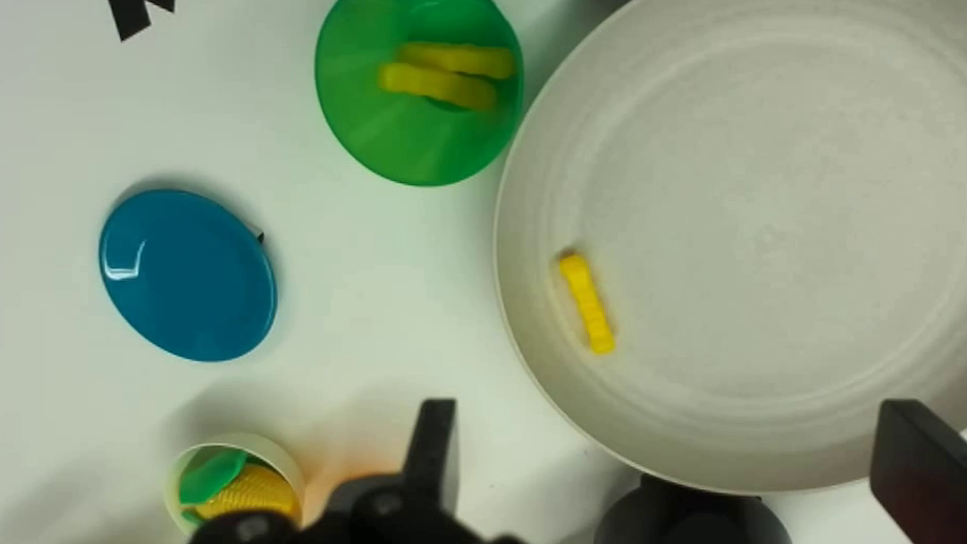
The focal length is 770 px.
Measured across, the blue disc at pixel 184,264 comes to 9.8 centimeters.
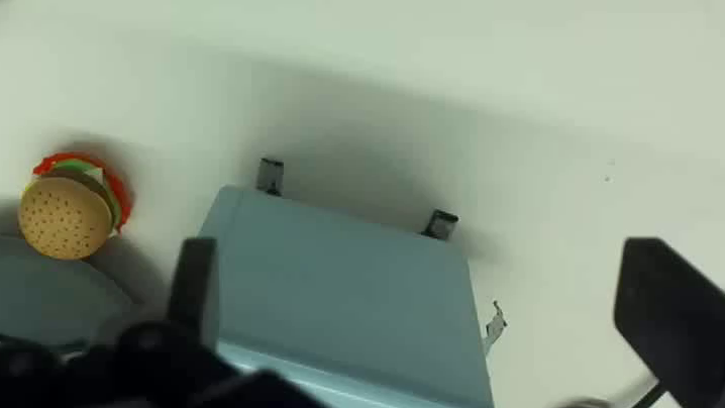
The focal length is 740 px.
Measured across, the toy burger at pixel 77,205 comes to 7.3 centimeters.
